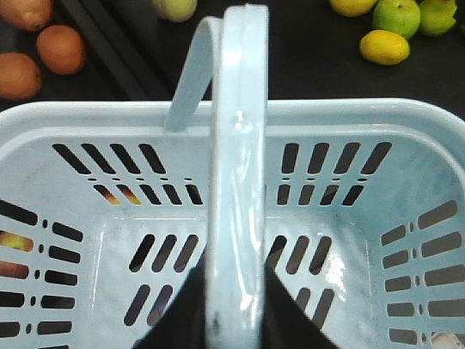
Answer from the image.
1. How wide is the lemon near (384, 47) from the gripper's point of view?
5.5 cm.
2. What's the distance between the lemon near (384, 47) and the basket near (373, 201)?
50.9 cm.
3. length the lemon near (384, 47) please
8.0 cm.
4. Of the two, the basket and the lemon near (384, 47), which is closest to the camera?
The basket.
